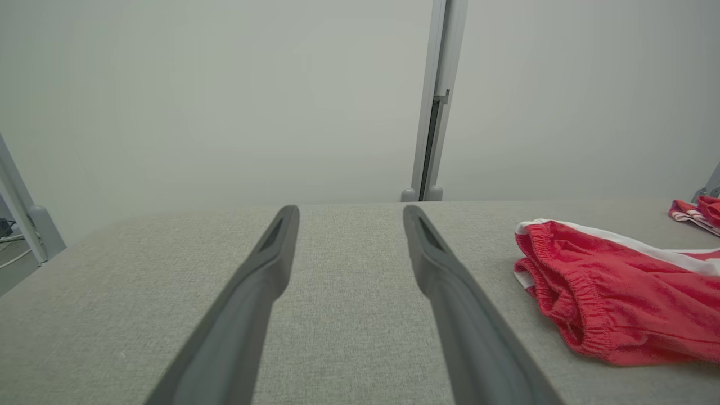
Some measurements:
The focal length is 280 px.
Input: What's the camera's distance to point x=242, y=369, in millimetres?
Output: Around 58 millimetres.
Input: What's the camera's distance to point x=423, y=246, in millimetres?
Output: Around 84 millimetres.
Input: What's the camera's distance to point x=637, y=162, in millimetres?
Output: Around 809 millimetres.
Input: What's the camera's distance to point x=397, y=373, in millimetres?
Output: Around 191 millimetres.
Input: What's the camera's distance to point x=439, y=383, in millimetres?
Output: Around 184 millimetres.
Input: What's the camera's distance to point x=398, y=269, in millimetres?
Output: Around 285 millimetres.
